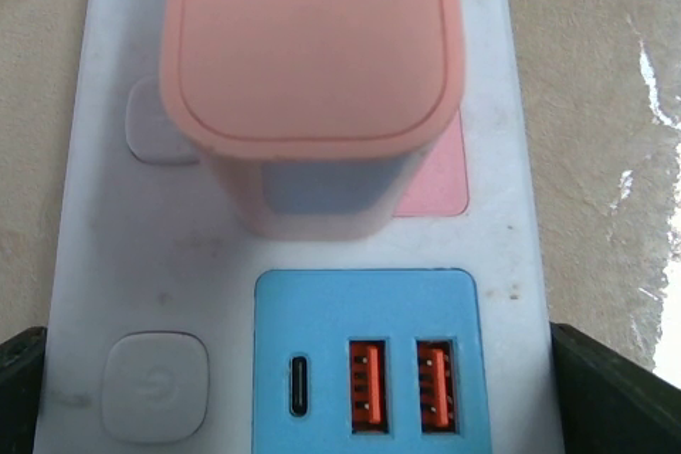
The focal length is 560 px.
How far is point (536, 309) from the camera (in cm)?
8.3
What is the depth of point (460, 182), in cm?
8.8
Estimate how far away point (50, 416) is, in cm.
8.0
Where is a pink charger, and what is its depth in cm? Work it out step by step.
Pixel: (312, 63)
Opposite edges: (165, 31), (461, 31)
Apparent span = 461 - 165 = 296 px
Actual span ≈ 2.7 cm
Depth = focal length × actual span / apparent span = 560 × 2.7 / 296 = 5.1 cm
